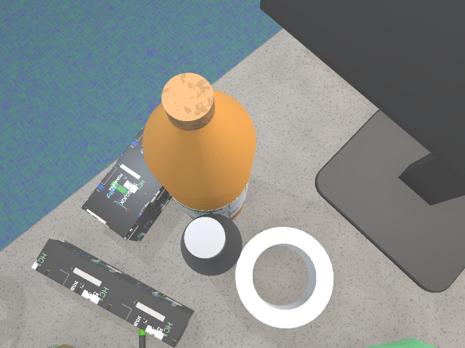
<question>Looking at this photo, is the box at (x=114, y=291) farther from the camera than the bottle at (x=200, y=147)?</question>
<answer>yes</answer>
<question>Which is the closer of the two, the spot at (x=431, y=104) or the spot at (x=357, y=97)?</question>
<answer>the spot at (x=431, y=104)</answer>
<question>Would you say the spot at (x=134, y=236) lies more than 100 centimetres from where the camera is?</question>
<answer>no</answer>
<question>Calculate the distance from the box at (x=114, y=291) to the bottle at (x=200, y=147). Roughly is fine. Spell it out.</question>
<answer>twenty-eight centimetres</answer>
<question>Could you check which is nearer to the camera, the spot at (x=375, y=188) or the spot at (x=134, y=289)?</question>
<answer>the spot at (x=134, y=289)</answer>
